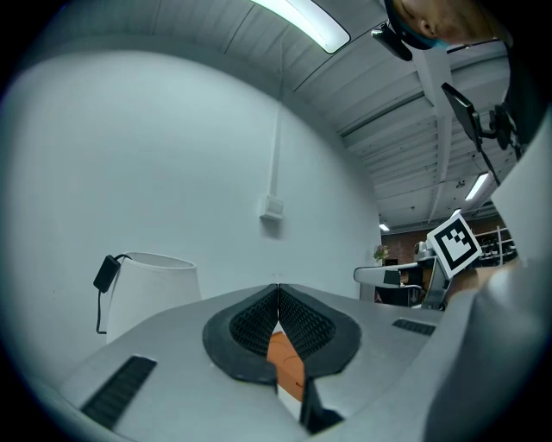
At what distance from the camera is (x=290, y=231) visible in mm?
597

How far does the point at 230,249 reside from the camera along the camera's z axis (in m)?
0.427

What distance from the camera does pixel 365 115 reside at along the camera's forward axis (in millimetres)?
1044

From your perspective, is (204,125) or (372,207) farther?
(372,207)

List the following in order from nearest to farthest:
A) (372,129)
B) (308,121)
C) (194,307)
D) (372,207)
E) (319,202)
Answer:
(194,307) < (319,202) < (308,121) < (372,129) < (372,207)

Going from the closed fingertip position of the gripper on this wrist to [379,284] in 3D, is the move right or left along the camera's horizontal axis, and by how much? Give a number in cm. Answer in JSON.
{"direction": "right", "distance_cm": 13.2}

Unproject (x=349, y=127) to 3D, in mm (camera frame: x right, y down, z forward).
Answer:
(856, -1108, 1249)

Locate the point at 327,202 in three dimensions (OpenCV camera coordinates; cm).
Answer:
(33.1, -11.6, 84.2)

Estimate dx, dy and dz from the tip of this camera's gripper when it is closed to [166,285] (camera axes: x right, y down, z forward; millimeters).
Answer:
(-188, 53, 49)

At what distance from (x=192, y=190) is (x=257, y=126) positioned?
482 mm

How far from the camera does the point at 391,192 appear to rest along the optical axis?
251.1cm

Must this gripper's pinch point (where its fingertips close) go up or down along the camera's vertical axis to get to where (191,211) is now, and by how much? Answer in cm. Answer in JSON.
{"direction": "up", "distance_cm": 7.8}

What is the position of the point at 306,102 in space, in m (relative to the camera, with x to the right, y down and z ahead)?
(0.289, -1.199, 1.043)

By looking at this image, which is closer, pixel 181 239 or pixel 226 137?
pixel 181 239

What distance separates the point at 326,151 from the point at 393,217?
4958 mm

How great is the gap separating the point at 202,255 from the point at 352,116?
180.7 cm

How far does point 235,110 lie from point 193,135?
295 mm

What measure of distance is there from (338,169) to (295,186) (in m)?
0.672

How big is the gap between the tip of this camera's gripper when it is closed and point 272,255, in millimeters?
424

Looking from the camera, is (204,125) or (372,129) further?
(372,129)

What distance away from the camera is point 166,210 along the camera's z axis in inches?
12.82

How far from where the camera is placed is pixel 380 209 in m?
3.486

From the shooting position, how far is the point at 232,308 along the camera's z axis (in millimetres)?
68

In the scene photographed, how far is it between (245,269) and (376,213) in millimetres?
2087

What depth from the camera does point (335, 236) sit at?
83.3cm

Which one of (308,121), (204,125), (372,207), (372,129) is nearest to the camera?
(204,125)

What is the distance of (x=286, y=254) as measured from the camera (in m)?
0.563
